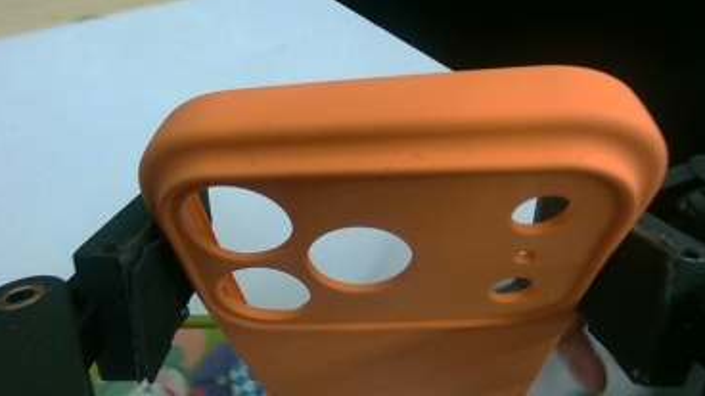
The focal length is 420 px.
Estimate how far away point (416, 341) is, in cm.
8.6
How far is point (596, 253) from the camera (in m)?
0.065
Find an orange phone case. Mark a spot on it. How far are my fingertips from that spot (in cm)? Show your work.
Where the fingertips would meet: pixel (372, 189), depth: about 11.2 cm
Orange phone case: pixel (389, 175), depth: about 5.4 cm
Ahead = object depth - fingertip depth = 5.4 - 11.2 = -5.8 cm
Right of the fingertips: about -0.3 cm
Down from the fingertips: about -0.5 cm
Total distance = sqrt(ahead^2 + right^2 + down^2) = sqrt((-5.8)^2 + (-0.3)^2 + (-0.5)^2) = 5.8 cm
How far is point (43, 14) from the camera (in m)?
0.356
